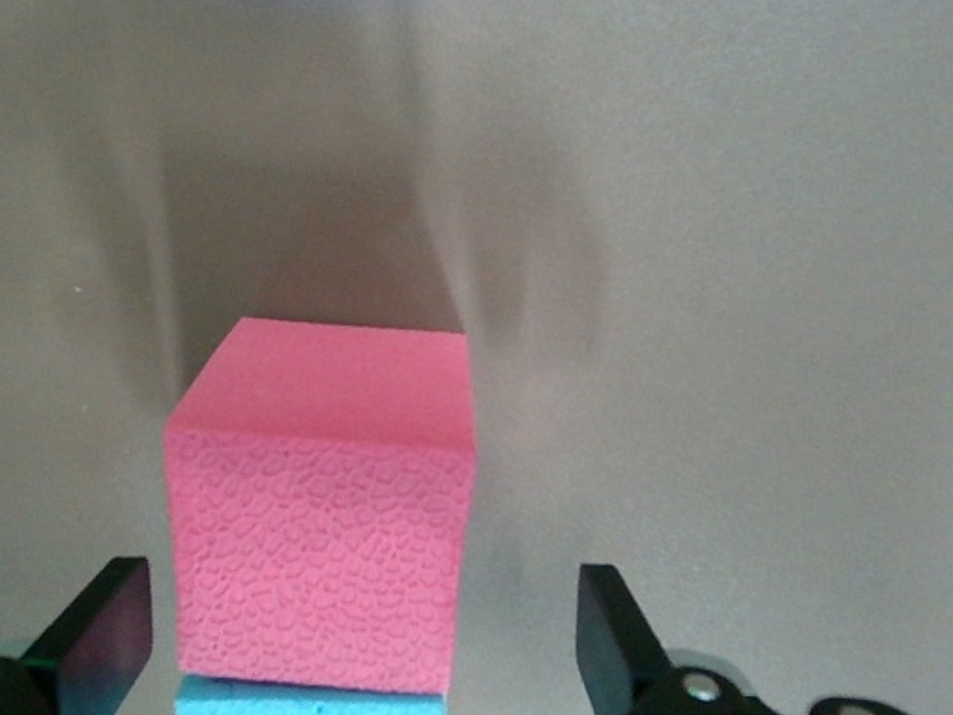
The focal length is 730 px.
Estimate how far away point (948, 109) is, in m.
0.155
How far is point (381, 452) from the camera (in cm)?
12.9
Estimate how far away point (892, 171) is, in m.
0.160
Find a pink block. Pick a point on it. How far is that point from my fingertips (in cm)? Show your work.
Where the fingertips would meet: at (366, 600), depth ≈ 16.4 cm
Pink block: at (321, 450), depth ≈ 13.0 cm
Ahead = object depth − fingertip depth = 13.0 − 16.4 = -3.4 cm
Right of the fingertips ≈ -0.6 cm
Down from the fingertips ≈ -4.0 cm
Total distance = √(ahead² + right² + down²) = √((-3.4)² + (-0.6)² + (-4.0)²) = 5.3 cm
